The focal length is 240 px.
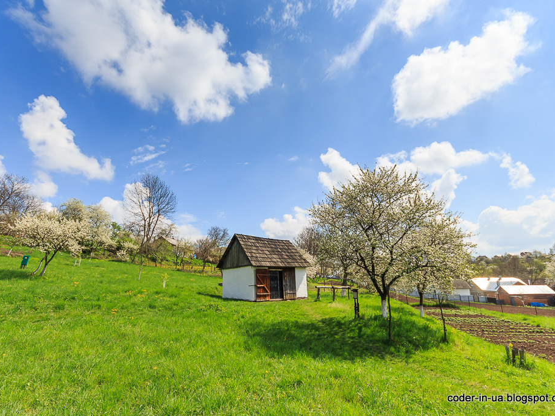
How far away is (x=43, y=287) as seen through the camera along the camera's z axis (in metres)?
15.1

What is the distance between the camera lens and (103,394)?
191 inches

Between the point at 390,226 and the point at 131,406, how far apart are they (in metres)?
12.9

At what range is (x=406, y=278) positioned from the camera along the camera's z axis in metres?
13.4

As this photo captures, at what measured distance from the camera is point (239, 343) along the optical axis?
873cm

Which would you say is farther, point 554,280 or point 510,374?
point 554,280

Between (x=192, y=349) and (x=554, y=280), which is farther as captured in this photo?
(x=554, y=280)

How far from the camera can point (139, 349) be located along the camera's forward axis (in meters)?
7.37

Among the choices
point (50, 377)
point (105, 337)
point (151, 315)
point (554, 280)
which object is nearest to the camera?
point (50, 377)

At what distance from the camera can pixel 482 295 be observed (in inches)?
2326

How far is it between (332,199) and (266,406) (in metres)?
12.1

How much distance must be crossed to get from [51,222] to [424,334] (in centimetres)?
2862

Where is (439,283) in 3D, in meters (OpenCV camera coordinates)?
(9.97, 4.72, 14.63)

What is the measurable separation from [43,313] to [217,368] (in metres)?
10.9

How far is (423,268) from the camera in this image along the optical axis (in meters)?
12.4

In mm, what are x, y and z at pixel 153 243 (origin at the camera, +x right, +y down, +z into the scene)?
(-23823, 6978, 45095)

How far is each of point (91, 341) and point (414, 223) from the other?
14987 mm

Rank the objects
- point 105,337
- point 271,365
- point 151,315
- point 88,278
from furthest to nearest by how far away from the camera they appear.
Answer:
1. point 88,278
2. point 151,315
3. point 105,337
4. point 271,365

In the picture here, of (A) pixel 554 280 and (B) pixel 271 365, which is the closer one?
(B) pixel 271 365

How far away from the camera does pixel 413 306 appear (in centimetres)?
3361

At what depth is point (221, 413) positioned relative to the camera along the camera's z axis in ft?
14.8

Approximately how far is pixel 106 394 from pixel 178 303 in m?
10.9

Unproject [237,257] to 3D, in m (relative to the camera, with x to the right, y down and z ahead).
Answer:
(-4.02, 5.10, 23.57)
